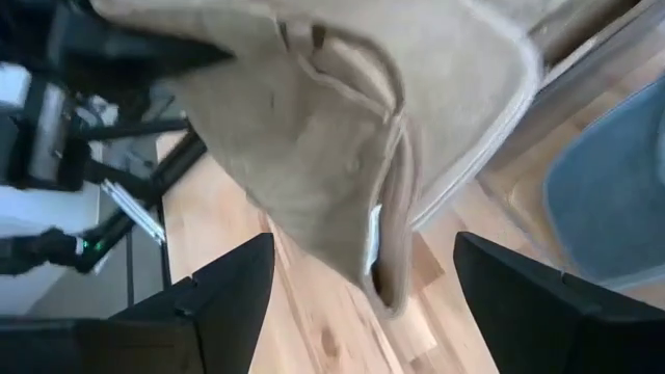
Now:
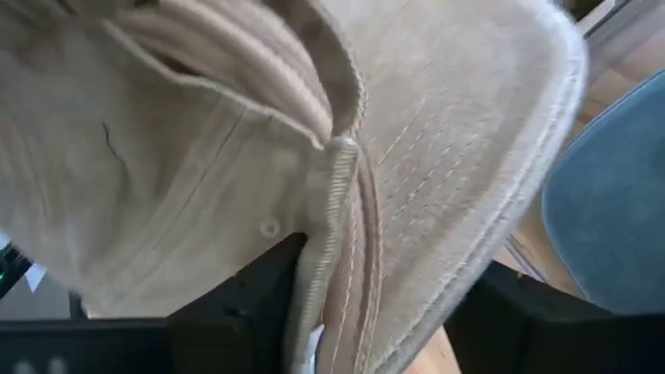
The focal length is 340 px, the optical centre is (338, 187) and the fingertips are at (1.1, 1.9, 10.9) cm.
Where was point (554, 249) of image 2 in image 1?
[550, 226]
